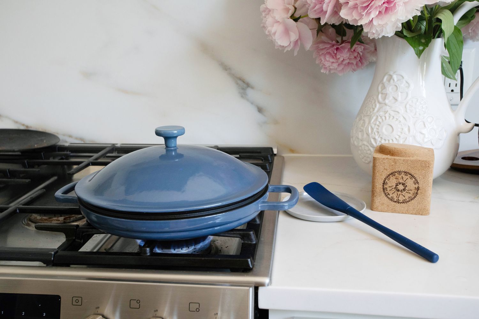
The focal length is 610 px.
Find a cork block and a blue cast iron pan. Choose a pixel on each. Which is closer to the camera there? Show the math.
Cork block: pixel (402, 178), depth ≈ 101.5 cm
Blue cast iron pan: pixel (178, 219), depth ≈ 82.1 cm
Depths: 82.1 < 101.5
Closer: blue cast iron pan
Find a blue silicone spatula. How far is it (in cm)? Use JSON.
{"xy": [354, 213], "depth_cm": 97.8}
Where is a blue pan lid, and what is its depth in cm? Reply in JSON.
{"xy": [171, 179], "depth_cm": 85.7}
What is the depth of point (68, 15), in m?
1.395
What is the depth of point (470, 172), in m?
1.221
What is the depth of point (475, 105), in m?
1.288
